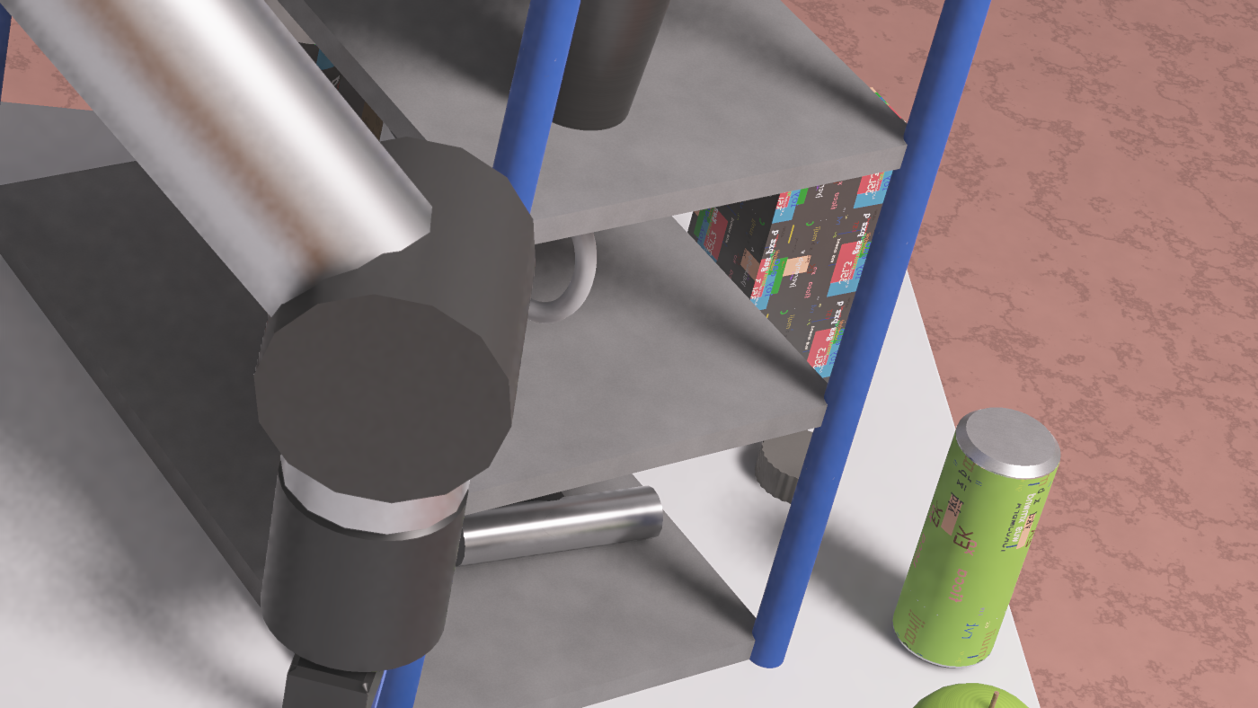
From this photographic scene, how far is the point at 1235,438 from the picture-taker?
3720 millimetres

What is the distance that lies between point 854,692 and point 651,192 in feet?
1.195

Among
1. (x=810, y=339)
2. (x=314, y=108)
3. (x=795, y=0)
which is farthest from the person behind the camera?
(x=795, y=0)

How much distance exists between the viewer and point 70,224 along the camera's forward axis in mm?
2023

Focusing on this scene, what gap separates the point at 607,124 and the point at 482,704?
0.309 m

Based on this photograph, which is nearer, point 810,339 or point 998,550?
point 998,550

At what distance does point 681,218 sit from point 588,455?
477 mm

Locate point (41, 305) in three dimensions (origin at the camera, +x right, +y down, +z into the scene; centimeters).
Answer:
(-30.8, -2.6, 198.0)

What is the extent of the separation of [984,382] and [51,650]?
6.654 ft

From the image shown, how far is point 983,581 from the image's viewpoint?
1.865 metres

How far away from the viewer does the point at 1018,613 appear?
135.20 inches

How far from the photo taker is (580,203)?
1601mm

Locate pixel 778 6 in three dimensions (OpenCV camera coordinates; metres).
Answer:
(0.070, -0.162, 1.763)

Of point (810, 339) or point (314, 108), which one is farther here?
point (810, 339)

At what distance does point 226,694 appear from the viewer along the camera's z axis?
1780 millimetres

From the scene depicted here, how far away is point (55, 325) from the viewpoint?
77.58 inches

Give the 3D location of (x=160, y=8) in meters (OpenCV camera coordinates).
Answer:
(-0.152, -0.112, 1.221)

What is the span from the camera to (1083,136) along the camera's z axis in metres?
4.106

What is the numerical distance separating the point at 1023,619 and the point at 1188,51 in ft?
3.556

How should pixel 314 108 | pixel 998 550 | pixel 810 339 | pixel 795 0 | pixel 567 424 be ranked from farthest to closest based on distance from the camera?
pixel 795 0
pixel 810 339
pixel 998 550
pixel 567 424
pixel 314 108

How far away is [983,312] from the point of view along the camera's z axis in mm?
3801

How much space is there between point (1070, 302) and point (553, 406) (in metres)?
2.168
